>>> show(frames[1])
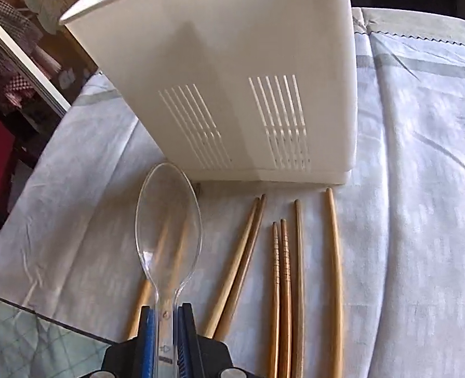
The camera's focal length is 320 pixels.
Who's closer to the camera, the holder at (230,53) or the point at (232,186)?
The holder at (230,53).
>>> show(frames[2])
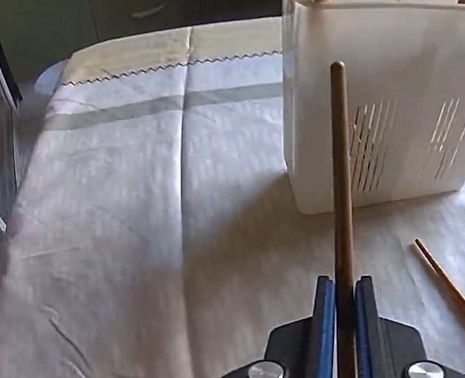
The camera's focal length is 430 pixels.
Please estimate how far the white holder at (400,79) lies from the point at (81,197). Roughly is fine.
10in.
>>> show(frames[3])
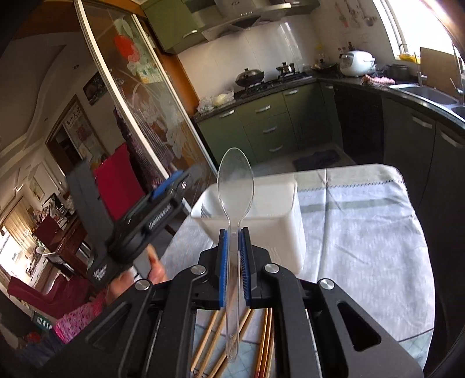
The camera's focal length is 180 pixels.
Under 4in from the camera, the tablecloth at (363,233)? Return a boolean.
False
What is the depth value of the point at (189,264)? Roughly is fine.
15in.
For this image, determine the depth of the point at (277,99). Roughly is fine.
57in.
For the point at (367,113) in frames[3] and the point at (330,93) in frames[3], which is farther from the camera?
The point at (330,93) in frames[3].
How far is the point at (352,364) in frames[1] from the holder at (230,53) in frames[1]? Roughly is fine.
7in.
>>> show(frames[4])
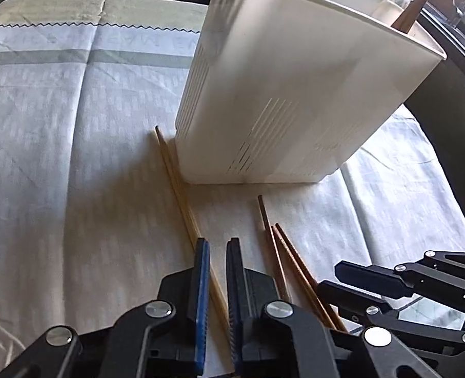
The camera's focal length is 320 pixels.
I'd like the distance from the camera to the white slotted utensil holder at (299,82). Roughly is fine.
6in.
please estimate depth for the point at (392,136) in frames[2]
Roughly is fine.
9in.
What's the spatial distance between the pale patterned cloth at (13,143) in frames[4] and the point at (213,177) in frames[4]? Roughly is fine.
6in.
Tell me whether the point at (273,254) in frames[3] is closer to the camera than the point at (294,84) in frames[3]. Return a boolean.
True
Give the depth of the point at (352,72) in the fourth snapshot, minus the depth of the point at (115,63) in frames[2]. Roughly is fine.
-11in.
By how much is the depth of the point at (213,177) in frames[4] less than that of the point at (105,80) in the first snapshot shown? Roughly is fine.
8in.
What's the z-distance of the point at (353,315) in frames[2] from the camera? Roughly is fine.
4in.
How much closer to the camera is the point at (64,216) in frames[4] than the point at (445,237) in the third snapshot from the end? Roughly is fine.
3in.
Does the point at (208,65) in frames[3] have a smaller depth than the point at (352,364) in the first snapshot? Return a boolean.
False
